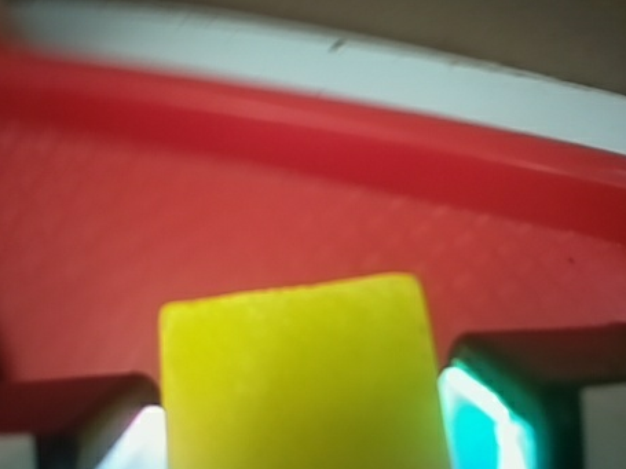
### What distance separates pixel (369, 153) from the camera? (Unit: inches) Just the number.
4.9

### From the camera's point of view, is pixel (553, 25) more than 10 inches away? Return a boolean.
False

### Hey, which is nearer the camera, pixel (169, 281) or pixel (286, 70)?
pixel (169, 281)

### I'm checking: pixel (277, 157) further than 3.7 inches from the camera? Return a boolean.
True

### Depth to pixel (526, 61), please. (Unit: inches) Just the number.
6.3

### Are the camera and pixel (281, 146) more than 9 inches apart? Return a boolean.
False

